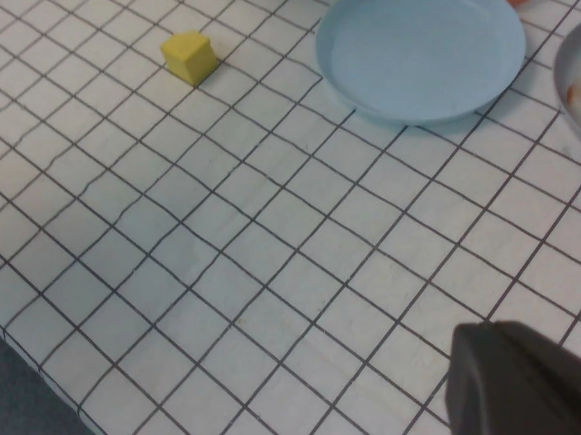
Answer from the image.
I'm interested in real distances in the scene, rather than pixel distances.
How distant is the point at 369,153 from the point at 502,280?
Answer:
0.153 m
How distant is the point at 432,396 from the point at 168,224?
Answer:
0.251 m
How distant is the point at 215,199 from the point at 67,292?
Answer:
0.145 m
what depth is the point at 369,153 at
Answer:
0.515 m
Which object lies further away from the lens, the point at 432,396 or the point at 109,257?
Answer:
the point at 109,257
